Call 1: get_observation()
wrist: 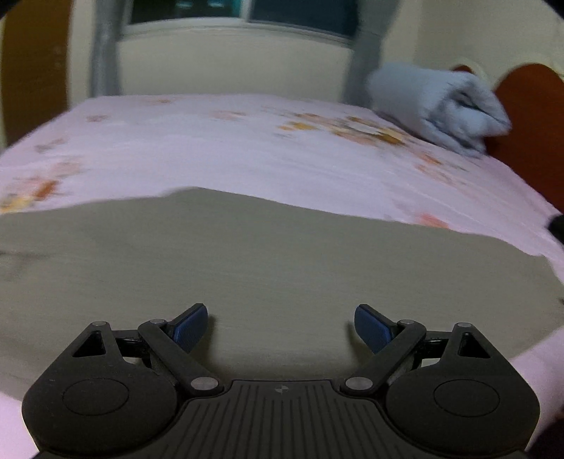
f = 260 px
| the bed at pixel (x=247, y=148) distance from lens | 0.44 m |
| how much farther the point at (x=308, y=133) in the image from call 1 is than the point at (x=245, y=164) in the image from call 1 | 0.18 m |
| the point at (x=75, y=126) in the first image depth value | 0.55 m |
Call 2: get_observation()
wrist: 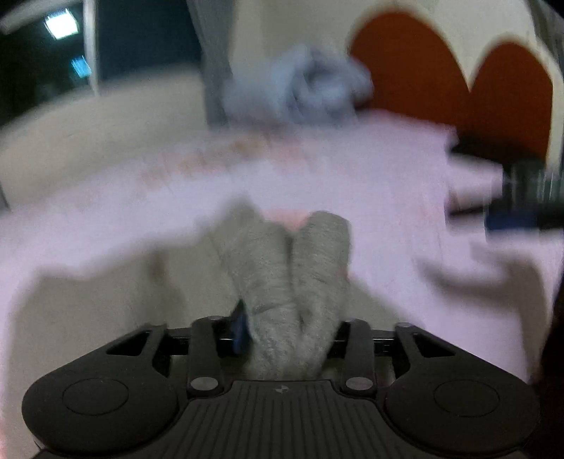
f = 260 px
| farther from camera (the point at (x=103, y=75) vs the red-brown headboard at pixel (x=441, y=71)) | the point at (x=103, y=75) |
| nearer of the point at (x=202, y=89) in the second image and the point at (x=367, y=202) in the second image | the point at (x=367, y=202) in the second image |
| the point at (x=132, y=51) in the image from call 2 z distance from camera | 1.15 m |
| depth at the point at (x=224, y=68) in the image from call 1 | 1.35 m |
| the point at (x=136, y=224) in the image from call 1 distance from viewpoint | 0.23 m |
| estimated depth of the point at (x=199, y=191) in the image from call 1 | 0.28 m |
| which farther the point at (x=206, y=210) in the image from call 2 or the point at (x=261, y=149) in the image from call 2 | the point at (x=261, y=149) in the image from call 2 |
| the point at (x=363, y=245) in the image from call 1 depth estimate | 0.26 m |
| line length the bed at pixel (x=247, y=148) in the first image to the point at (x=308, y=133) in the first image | 0.20 m |
